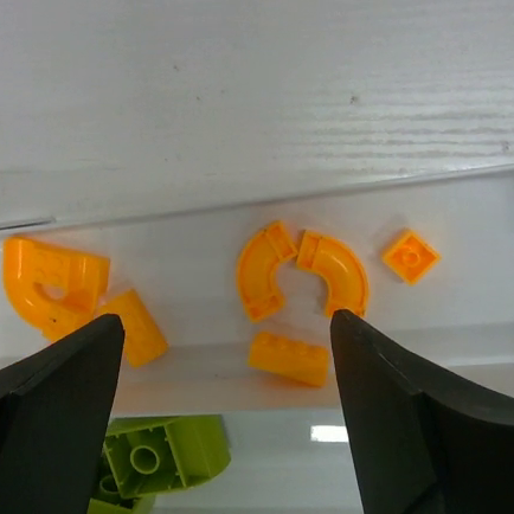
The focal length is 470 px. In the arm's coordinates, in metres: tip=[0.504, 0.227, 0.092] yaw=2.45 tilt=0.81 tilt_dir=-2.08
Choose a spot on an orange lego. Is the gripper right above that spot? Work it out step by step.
Orange lego: pixel (270, 246)
Going straight down, the gripper lands at: (253, 297)
Gap right in the picture ~ 0.008 m
Gap up in the picture ~ 0.021 m
Picture right, in the arm's axes = (cos(yaw), sin(yaw)) = (cos(2.45), sin(2.45)) = (-0.770, 0.638)
Picture up, in the arm's axes = (-sin(yaw), cos(yaw)) = (-0.638, -0.770)
Move = gap right * picture right + gap up * picture up = 0.008 * (-0.770, 0.638) + 0.021 * (-0.638, -0.770) = (-0.020, -0.011) m
Target = tip + move = (0.504, 0.227) + (-0.020, -0.011) = (0.484, 0.216) m
Length of the move = sqrt((-0.020)**2 + (-0.011)**2) = 0.023 m
Lined up (within 0.02 m)? 0.023 >= 0.02, so no
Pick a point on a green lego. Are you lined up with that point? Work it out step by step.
Green lego: pixel (154, 454)
Going straight down, the gripper lands at: (253, 297)
Gap right in the picture ~ -0.043 m
Gap up in the picture ~ -0.068 m
Picture right, in the arm's axes = (cos(yaw), sin(yaw)) = (cos(2.45), sin(2.45)) = (-0.770, 0.638)
Picture up, in the arm's axes = (-sin(yaw), cos(yaw)) = (-0.638, -0.770)
Move = gap right * picture right + gap up * picture up = -0.043 * (-0.770, 0.638) + (-0.068) * (-0.638, -0.770) = (0.076, 0.025) m
Target = tip + move = (0.504, 0.227) + (0.076, 0.025) = (0.580, 0.252) m
Length of the move = sqrt(0.076**2 + 0.025**2) = 0.080 m
Lined up (within 0.02 m)? 0.080 >= 0.02, so no
